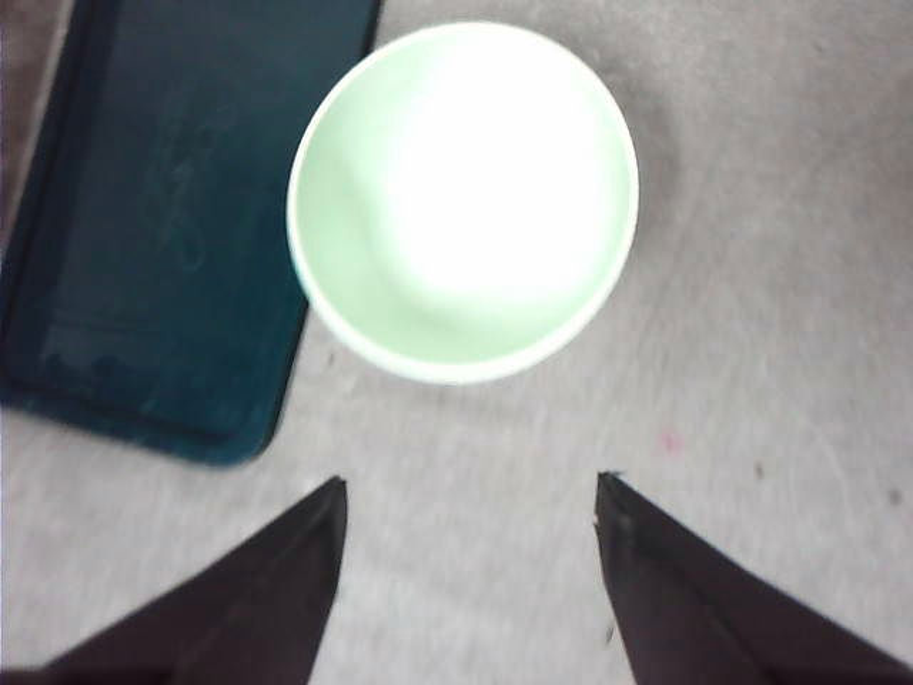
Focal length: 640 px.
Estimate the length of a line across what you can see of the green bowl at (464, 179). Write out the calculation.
Actual size ≈ 13.4 cm
Opposite edges: (288, 203), (636, 203)
Size in pixels = 636 - 288 = 348 px
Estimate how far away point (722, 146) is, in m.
0.284
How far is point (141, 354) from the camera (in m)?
0.318
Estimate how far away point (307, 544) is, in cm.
9.9
